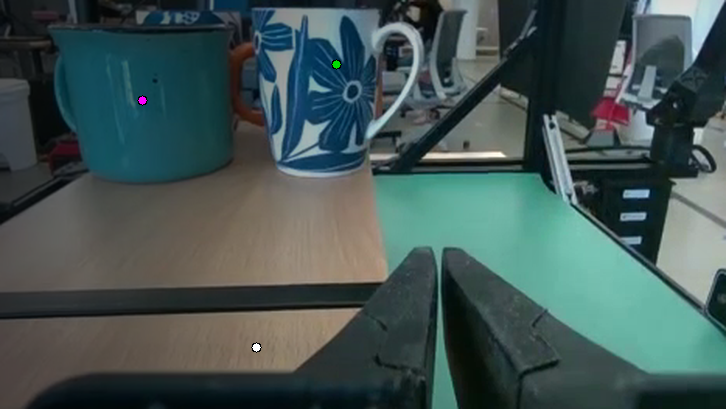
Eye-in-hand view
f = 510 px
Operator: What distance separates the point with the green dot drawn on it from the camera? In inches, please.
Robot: 12.1 inches, roughly.
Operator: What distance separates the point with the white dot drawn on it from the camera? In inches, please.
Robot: It's roughly 6.5 inches from the lens.
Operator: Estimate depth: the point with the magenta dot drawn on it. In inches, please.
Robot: Looks like 12.1 inches.
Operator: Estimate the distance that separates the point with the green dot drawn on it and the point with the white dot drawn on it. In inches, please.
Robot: Around 7.6 inches.
